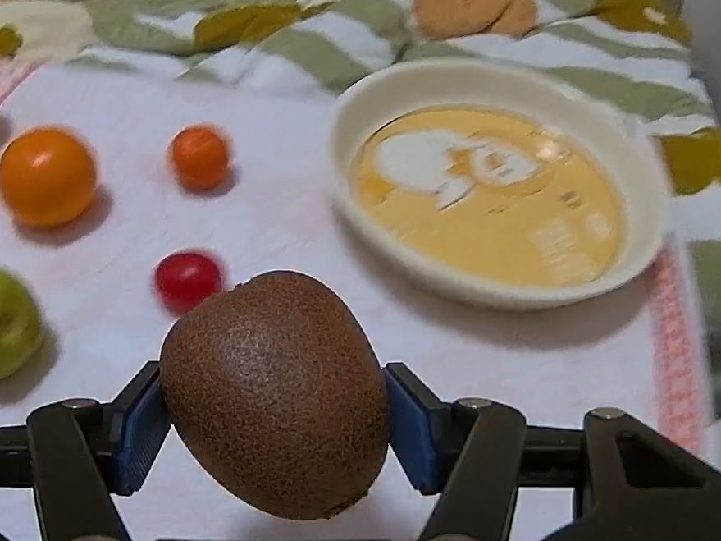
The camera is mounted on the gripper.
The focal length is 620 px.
- Suppose the big orange at pixel <47, 177> gets packed so it sits right over the red fruit at pixel <188, 277>. In the photo, does the big orange at pixel <47, 177> move left or right?
- Right
- To tow the big orange at pixel <47, 177> further from the centre of the photo, which side of it should the rope be tied to, right or left?
- Left
- If you spun the picture half a turn, which of the red fruit at pixel <188, 277> or the big orange at pixel <47, 177> would sit higher in the frame?
- The red fruit
- If rows were numbered upward starting from the bottom edge, which of the brown kiwi or the big orange at pixel <47, 177> would be in a lower-numbered row?
- The brown kiwi
- Would panning the wrist camera slightly left bring the red fruit at pixel <188, 277> nearer the image centre?
- Yes
